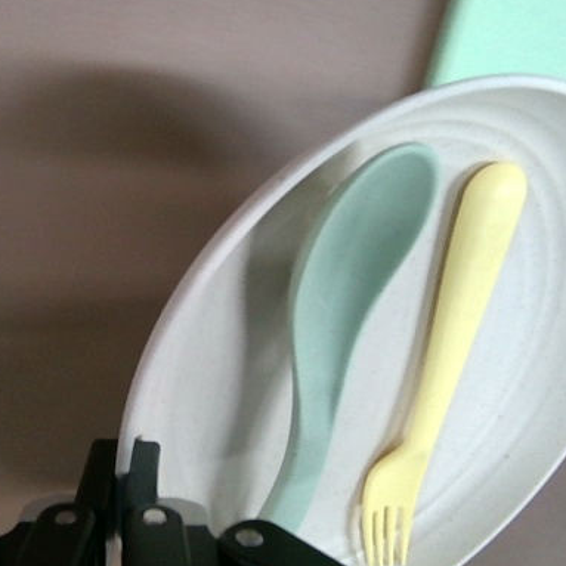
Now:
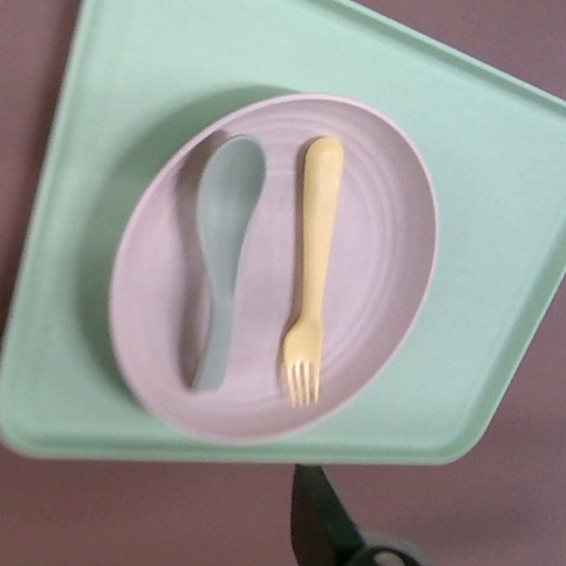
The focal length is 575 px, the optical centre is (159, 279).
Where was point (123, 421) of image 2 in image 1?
hidden
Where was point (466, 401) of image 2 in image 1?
out of view
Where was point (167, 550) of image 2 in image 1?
hidden
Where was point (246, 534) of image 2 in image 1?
hidden
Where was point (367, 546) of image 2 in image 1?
on the gripper
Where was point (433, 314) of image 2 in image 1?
out of view
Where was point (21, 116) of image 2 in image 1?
hidden
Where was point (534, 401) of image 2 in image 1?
out of view
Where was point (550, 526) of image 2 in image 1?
out of view
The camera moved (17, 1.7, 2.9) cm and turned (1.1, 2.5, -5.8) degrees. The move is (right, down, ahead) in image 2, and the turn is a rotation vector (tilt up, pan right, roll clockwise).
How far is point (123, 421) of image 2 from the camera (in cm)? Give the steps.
Match in image 1: hidden, so can't triangulate
Depth ≈ 32.7 cm
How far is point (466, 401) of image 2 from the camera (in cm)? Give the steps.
Match in image 1: out of view, so can't triangulate
Depth ≈ 43.6 cm
